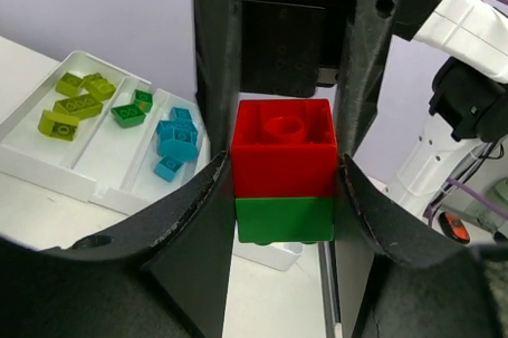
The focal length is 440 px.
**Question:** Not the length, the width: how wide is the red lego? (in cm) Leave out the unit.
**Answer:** 3.1

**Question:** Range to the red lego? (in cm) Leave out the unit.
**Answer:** 12.9

